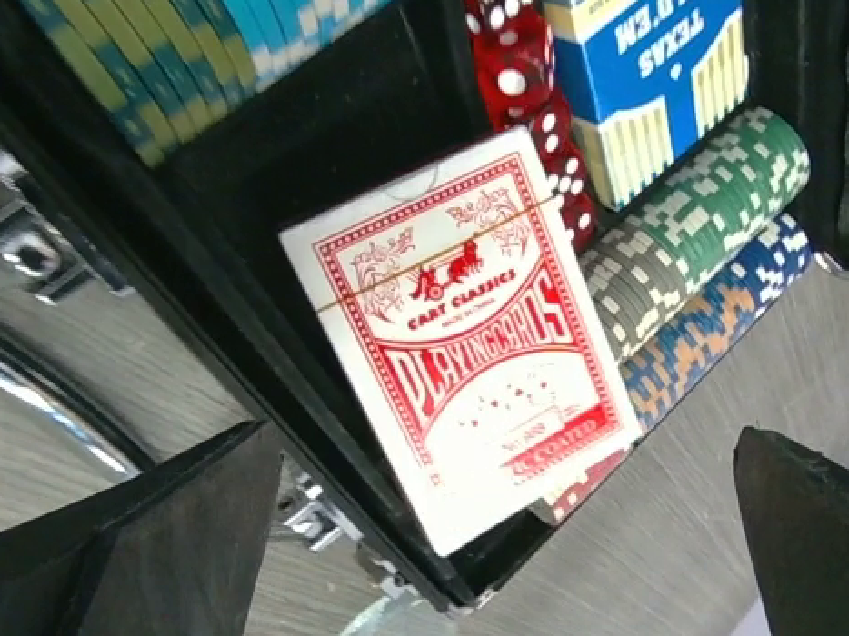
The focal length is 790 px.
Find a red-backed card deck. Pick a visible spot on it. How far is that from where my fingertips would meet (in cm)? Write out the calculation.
Where the fingertips would meet: at (500, 451), depth: about 14.9 cm
Red-backed card deck: at (435, 266), depth: about 18.7 cm
Ahead = object depth - fingertip depth = 18.7 - 14.9 = 3.8 cm
Right of the fingertips: about -1.6 cm
Down from the fingertips: about -3.9 cm
Straight-line distance = sqrt(ahead^2 + right^2 + down^2) = sqrt(3.8^2 + (-1.6)^2 + (-3.9)^2) = 5.7 cm
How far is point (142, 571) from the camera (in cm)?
9.7
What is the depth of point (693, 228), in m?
0.250
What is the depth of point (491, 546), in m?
0.289
